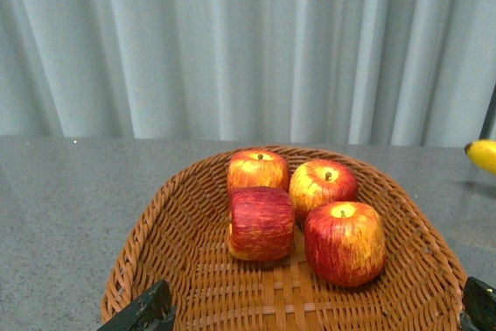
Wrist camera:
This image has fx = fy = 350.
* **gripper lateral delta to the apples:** right 4 centimeters
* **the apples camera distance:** 26 centimeters
